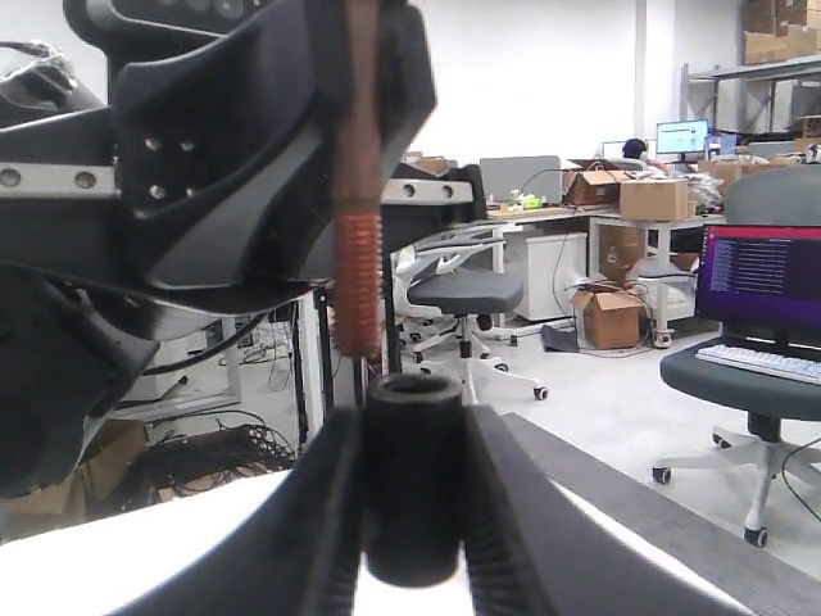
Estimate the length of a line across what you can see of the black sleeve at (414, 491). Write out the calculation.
Physical size ≈ 3.4 cm
Opposite edges: (414, 374), (414, 587)
Apparent size = 587 - 374 = 213 px
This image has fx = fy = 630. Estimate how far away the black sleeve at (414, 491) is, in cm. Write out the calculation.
Depth = focal length * physical size / apparent size = 630 * 3.4 / 213 = 10.1 cm
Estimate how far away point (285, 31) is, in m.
0.11
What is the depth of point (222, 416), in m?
2.76
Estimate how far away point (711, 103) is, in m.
5.38
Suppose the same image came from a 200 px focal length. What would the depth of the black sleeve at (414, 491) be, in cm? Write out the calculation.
Depth = focal length * physical size / apparent size = 200 * 3.4 / 213 = 3.2 cm
